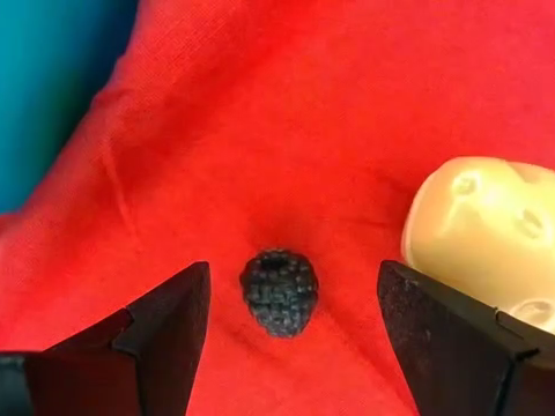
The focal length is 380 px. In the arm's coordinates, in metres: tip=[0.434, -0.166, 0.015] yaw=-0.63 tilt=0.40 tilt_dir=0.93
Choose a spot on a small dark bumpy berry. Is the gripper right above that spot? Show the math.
Small dark bumpy berry: at (278, 276)
Going straight down, the gripper lands at: (282, 274)
Gap right in the image ≈ -0.002 m
Gap up in the image ≈ 0.000 m
Image right, in the arm's axes = (cos(yaw), sin(yaw)) = (cos(-0.63), sin(-0.63)) = (0.808, -0.589)
Image up, in the arm's axes = (-sin(yaw), cos(yaw)) = (0.589, 0.808)
Move = gap right × image right + gap up × image up = -0.002 × (0.808, -0.589) + 0.000 × (0.589, 0.808) = (-0.002, 0.001) m
New position = tip + move = (0.434, -0.166) + (-0.002, 0.001) = (0.432, -0.165) m
Length of the move = √((-0.002)² + 0.001²) = 0.002 m
Lined up (within 0.02 m)? 0.002 < 0.02, so yes
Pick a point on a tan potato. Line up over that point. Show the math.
Tan potato: at (507, 236)
Going straight down, the gripper lands at: (282, 274)
Gap right in the image ≈ 0.052 m
Gap up in the image ≈ 0.012 m
Image right, in the arm's axes = (cos(yaw), sin(yaw)) = (cos(-0.63), sin(-0.63)) = (0.808, -0.589)
Image up, in the arm's axes = (-sin(yaw), cos(yaw)) = (0.589, 0.808)
Move = gap right × image right + gap up × image up = 0.052 × (0.808, -0.589) + 0.012 × (0.589, 0.808) = (0.049, -0.021) m
New position = tip + move = (0.434, -0.166) + (0.049, -0.021) = (0.483, -0.187) m
Length of the move = √(0.049² + (-0.021)²) = 0.053 m
Lined up to begin with (within 0.02 m)? 0.053 ≥ 0.02, so no
